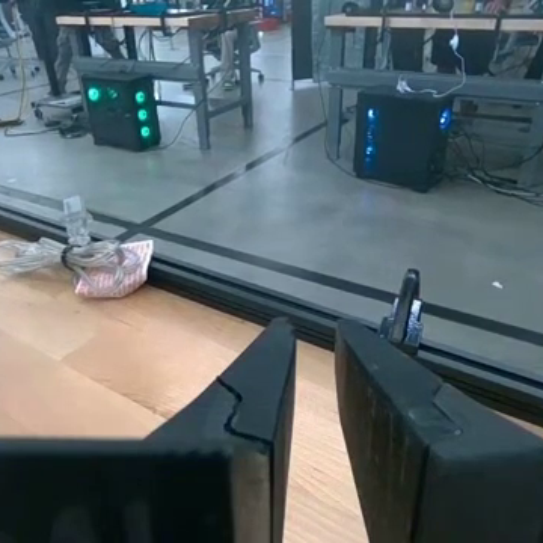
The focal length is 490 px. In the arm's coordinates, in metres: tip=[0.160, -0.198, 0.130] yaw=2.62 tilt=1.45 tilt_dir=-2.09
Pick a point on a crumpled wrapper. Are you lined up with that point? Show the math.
Crumpled wrapper: at (133, 276)
Spot straight below the gripper: below the picture
Gap right in the picture ≈ -0.124 m
Gap up in the picture ≈ 0.258 m
Picture right, in the arm's axes = (cos(yaw), sin(yaw)) = (cos(2.62), sin(2.62)) = (-0.867, 0.498)
Picture up, in the arm's axes = (-sin(yaw), cos(yaw)) = (-0.498, -0.867)
Move = gap right · picture right + gap up · picture up = -0.124 · (-0.867, 0.498) + 0.258 · (-0.498, -0.867) = (-0.021, -0.285) m
Target = tip + move = (0.160, -0.198) + (-0.021, -0.285) = (0.139, -0.483) m
Length of the move = √((-0.021)² + (-0.285)²) = 0.286 m
Lined up (within 0.02 m)? 0.286 ≥ 0.02, so no
